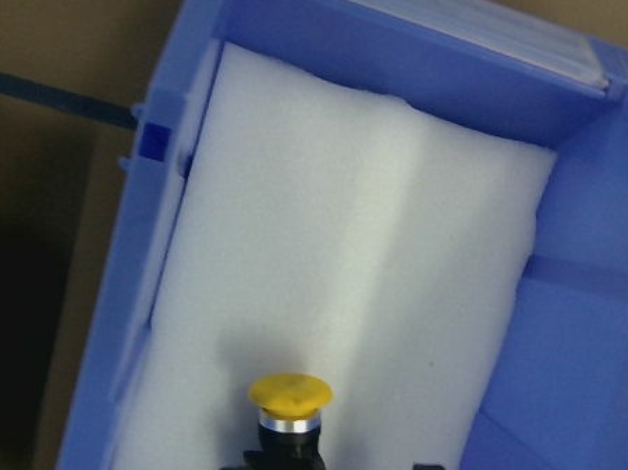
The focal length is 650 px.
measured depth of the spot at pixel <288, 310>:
12 inches
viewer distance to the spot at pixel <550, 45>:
12 inches
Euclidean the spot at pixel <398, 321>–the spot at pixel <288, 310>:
2 inches
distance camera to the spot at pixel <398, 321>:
13 inches
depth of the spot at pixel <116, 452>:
12 inches
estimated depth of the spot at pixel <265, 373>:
12 inches
